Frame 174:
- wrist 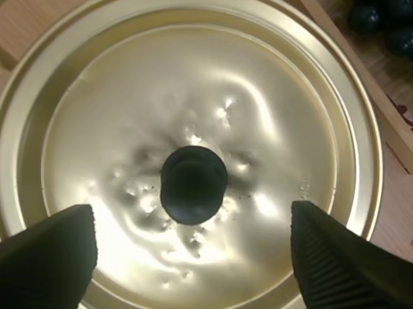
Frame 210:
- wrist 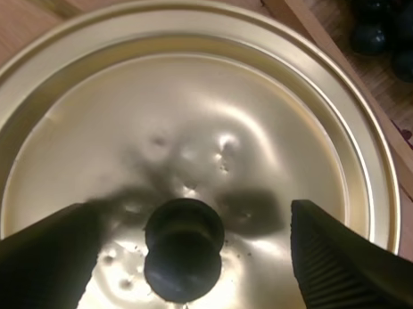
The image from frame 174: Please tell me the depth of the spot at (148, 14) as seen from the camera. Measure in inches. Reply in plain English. 5.7 inches from the camera.
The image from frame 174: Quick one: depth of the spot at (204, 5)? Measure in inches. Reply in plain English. Approximately 5.6 inches.
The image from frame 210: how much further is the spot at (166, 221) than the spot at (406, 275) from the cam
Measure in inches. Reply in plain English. by 2.1 inches
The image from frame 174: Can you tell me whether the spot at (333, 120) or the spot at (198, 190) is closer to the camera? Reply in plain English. The spot at (198, 190) is nearer.
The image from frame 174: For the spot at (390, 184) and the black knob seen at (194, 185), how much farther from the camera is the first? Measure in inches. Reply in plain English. 4.2 inches.
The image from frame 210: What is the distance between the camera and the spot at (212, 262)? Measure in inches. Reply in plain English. Close to 4.2 inches.
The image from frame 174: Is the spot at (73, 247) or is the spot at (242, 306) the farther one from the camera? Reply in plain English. Looks like the spot at (242, 306).
